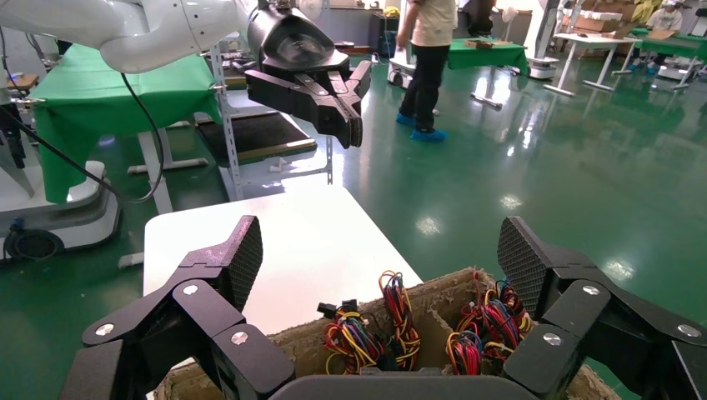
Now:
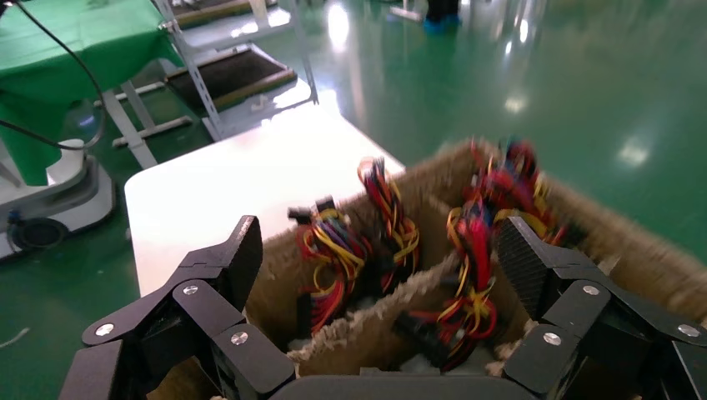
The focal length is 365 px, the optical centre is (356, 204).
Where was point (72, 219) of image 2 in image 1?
[70, 237]
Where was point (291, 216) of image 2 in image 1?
[320, 310]
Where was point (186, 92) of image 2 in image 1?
[212, 139]
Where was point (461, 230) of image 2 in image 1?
[458, 350]
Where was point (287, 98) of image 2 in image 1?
[303, 165]
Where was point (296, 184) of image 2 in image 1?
[305, 257]
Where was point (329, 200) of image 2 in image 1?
[353, 302]
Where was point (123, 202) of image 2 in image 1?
[124, 230]
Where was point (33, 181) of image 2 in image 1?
[54, 198]
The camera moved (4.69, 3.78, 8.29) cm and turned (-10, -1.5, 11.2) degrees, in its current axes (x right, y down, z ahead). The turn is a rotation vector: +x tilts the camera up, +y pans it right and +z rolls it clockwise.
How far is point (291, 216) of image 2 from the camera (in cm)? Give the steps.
In image 1: (320, 310)
Lens distortion: small
Without the rotation = (320, 310) rotated by (10, 1.5, -11.2) degrees = (345, 248)
Disparity in x = 345 - 291 = 54 px
Pixels from centre = 345 - 356 = -11 px
Depth = (focal length · move right - pixels from centre · move ahead) / disparity = (365 · 4.69 - (-11) · 8.29) / 54 = (1711.85 - (-91.19)) / 54 = 1803.04 / 54 = 33.4 cm
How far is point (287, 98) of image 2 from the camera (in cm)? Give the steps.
In image 1: (303, 165)
Lens distortion: small
Without the rotation = (303, 165) rotated by (10, 1.5, -11.2) degrees = (298, 110)
Disparity in y = 110 - 98 = 12 px
Pixels from centre = 110 - 204 = -94 px
Depth = (focal length · move down - pixels from centre · move ahead) / disparity = (365 · 3.78 - (-94) · 8.29) / 12 = (1379.7 - (-779.26)) / 12 = 2158.96 / 12 = 179.9 cm
